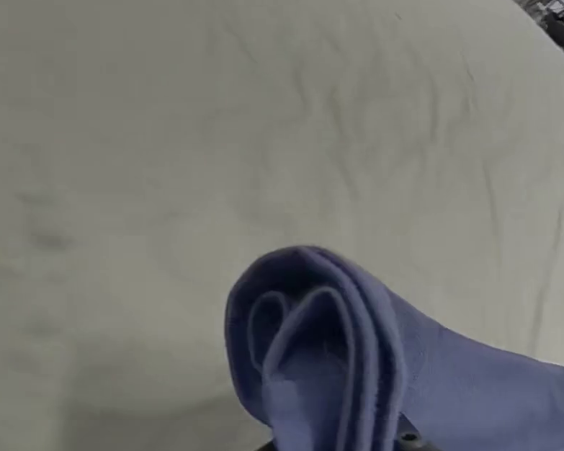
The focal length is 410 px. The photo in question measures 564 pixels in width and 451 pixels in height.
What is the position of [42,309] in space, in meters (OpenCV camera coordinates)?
(-0.104, 0.034, 0.157)

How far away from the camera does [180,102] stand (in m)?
0.233

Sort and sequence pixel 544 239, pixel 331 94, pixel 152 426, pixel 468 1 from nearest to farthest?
pixel 152 426 < pixel 331 94 < pixel 544 239 < pixel 468 1

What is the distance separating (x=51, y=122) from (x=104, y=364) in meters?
0.121

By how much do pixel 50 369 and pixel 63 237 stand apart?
0.191 ft

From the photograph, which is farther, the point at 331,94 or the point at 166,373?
the point at 331,94

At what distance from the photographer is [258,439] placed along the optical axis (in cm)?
17.5

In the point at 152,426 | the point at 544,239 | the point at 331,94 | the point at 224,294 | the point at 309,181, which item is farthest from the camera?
the point at 544,239

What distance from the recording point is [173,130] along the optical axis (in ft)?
0.734

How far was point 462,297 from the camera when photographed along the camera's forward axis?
28.0 centimetres

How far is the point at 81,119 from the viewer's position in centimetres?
19.8

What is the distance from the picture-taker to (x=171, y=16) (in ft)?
0.848

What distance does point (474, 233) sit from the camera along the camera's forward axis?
32.2 centimetres

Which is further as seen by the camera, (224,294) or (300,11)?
(300,11)

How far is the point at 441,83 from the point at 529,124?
0.217 meters

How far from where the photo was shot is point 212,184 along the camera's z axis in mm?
222

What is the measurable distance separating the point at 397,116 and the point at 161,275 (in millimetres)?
247

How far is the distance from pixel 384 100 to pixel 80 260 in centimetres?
27.4

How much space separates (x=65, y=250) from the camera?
172 millimetres

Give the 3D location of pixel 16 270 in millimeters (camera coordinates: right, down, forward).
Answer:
(-117, 18, 156)

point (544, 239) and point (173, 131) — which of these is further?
point (544, 239)

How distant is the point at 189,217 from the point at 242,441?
11.2 cm

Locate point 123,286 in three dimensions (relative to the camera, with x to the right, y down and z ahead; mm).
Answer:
(-73, 27, 179)
